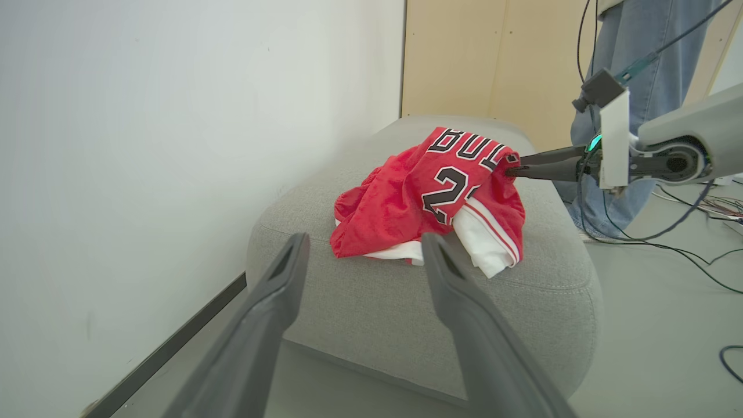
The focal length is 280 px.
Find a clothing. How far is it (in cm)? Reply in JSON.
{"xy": [439, 189], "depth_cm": 35.1}
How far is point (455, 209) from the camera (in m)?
0.343
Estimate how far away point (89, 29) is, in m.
0.403
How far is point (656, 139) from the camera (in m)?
0.255
